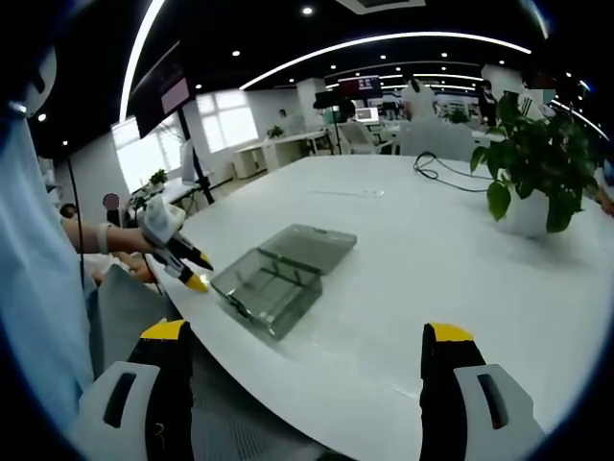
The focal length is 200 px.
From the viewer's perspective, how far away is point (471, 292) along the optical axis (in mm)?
229

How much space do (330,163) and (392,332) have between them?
0.983m

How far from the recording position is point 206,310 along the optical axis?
0.322 metres

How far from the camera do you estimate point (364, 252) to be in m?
0.378

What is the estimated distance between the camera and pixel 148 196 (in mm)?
2233

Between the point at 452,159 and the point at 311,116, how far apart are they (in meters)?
4.922

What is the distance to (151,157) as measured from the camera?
327.9 centimetres

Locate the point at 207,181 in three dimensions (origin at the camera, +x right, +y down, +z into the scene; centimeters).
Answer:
(-57.5, -30.5, 104.1)

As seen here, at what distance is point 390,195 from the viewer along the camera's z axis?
1.870ft

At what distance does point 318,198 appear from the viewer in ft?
2.147

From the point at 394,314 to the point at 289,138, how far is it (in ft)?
13.105

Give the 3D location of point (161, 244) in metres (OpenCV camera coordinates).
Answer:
(-0.260, 0.017, 0.294)

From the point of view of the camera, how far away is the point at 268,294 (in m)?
0.333

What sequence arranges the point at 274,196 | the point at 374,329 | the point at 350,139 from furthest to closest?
the point at 350,139 → the point at 274,196 → the point at 374,329

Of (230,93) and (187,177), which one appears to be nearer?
(187,177)

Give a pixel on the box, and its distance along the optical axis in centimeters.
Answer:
(269, 279), 36.5 centimeters

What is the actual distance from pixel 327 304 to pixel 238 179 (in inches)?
198.79

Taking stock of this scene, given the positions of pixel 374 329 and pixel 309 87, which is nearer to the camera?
pixel 374 329
